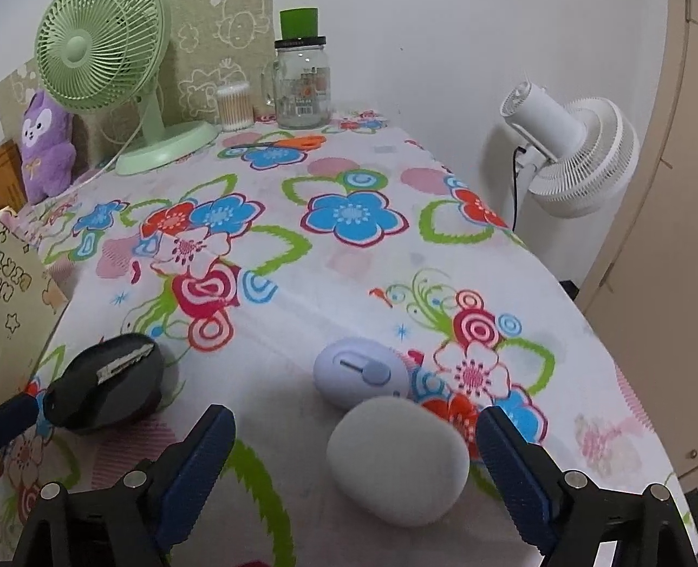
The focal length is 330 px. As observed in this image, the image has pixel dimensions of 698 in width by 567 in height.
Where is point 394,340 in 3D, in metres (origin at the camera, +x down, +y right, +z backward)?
(0.029, 0.023, -0.168)

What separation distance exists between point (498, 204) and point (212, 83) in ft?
2.340

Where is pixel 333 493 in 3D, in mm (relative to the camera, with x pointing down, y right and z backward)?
(81, -6, -112)

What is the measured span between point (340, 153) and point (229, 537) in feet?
1.195

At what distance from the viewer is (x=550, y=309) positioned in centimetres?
18.4

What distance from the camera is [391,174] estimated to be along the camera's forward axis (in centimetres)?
31.6

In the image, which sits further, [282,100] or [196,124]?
[196,124]

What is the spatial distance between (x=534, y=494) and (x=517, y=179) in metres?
0.637

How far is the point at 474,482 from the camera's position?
0.367ft

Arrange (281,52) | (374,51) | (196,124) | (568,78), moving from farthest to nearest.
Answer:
(568,78) > (374,51) > (196,124) > (281,52)

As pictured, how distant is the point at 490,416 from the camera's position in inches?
3.80

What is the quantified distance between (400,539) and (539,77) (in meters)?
0.838

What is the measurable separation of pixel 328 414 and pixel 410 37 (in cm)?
63.4

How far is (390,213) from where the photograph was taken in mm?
260

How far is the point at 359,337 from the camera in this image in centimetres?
16.9

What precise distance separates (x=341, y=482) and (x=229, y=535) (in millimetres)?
52

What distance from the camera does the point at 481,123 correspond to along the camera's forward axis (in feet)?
2.072

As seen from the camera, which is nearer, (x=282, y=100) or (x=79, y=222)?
(x=79, y=222)

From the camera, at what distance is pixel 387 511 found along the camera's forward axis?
0.309ft

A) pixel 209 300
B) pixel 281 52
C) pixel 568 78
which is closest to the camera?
pixel 209 300

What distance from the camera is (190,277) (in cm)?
20.7

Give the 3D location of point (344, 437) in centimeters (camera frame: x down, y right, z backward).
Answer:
(5.7, -0.2, -11.5)
